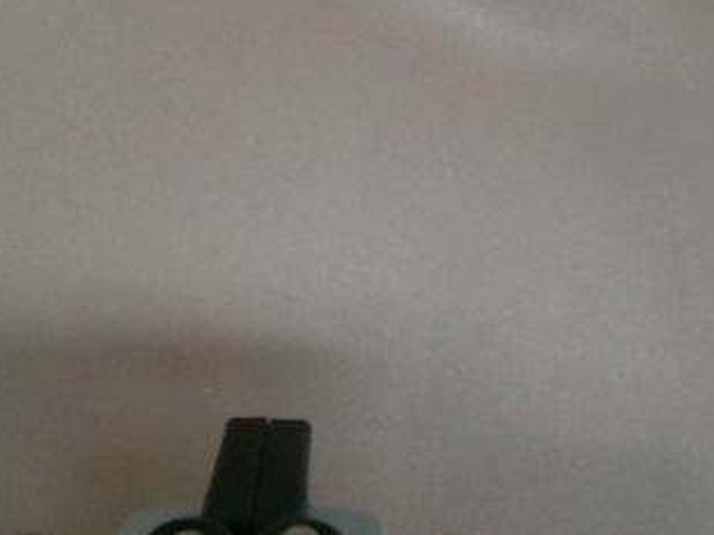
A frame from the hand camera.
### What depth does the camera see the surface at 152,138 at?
around 34cm

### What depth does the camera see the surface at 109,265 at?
around 34cm

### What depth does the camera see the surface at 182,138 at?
around 34cm

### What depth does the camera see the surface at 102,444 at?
around 34cm

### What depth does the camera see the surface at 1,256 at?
around 32cm

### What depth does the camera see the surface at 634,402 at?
around 44cm

